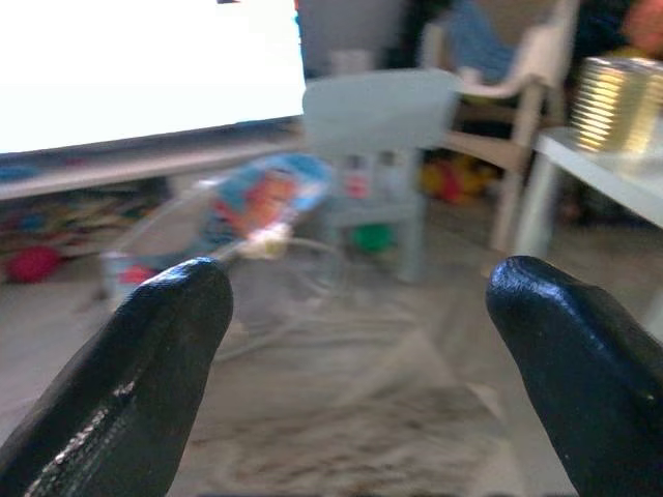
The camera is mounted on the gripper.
Input: I'm checking: pixel (167, 341) further than 3 centimetres from the camera? Reply YES or NO.
Output: YES
Input: Work out how far pixel (630, 361) is from the camera's viewpoint.
Output: approx. 6.2 centimetres
Input: Of pixel (516, 169) and pixel (347, 145), which one is farther from the camera?
Output: pixel (516, 169)
Input: i need the depth for pixel (324, 440)
Output: approx. 86.1 centimetres
